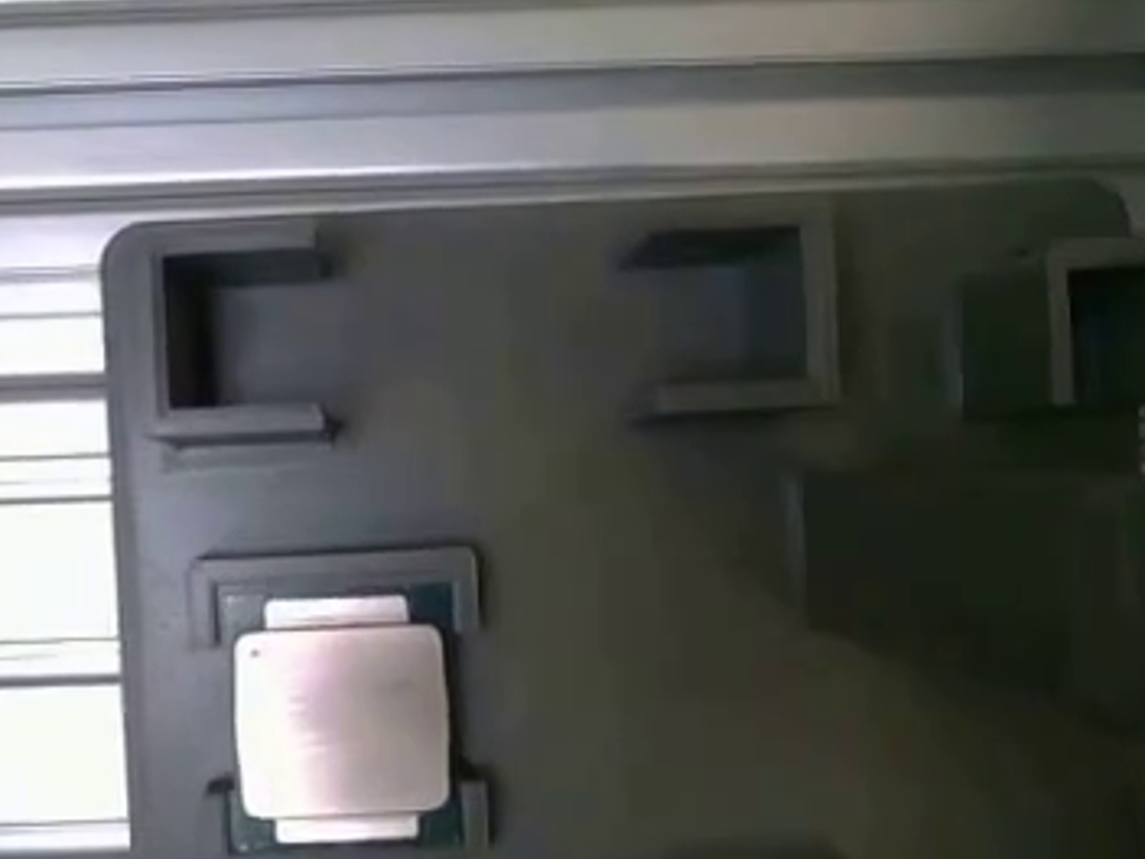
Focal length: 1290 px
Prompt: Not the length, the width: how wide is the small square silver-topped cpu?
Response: Somewhere near 4.1 centimetres.

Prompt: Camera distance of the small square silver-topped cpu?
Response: Somewhere near 25.1 centimetres.

